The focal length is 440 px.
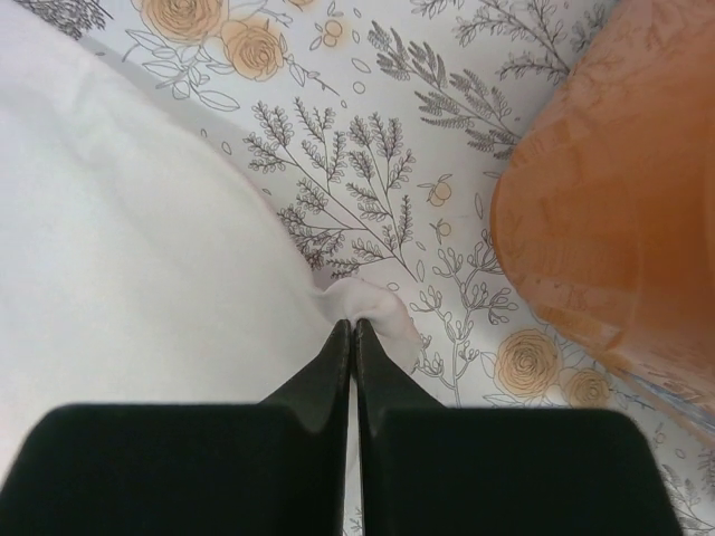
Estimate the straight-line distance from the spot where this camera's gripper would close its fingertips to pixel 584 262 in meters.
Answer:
0.08

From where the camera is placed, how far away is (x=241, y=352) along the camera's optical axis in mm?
220

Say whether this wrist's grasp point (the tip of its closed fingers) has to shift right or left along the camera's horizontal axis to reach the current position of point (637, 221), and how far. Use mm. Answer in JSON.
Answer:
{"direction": "right", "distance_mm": 71}

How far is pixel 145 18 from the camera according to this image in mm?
214

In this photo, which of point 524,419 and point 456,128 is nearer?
point 524,419

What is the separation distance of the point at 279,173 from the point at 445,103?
0.10 m

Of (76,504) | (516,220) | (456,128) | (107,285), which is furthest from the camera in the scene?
(456,128)

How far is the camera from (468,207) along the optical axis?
0.24 m

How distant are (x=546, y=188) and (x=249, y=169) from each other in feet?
0.46

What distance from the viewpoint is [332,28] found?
22.4cm

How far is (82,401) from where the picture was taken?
21.5 centimetres

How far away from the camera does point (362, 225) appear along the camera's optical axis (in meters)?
0.23

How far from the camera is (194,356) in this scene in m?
0.22

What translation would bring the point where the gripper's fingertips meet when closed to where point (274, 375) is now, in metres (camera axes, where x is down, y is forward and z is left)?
(0.033, 0.073, 0.041)

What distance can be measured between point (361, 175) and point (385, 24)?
0.263ft

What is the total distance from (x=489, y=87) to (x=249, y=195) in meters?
0.14

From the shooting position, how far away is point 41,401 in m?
0.21

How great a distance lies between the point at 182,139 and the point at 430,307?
0.15m

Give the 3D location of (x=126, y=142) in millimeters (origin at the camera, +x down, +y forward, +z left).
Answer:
(-62, 207, 110)

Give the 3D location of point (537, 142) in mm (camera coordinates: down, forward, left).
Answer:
(-54, 179, -74)

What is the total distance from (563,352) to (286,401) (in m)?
0.21

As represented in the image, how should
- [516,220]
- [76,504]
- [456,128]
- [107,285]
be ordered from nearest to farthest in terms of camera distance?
[76,504]
[516,220]
[107,285]
[456,128]

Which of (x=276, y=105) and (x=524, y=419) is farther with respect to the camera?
(x=276, y=105)

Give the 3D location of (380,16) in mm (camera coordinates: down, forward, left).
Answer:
(-134, 226, -12)

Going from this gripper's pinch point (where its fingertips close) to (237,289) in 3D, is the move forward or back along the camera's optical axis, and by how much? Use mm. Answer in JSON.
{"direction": "forward", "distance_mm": 69}

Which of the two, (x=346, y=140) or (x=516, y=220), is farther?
(x=346, y=140)

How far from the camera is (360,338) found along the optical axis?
0.414ft
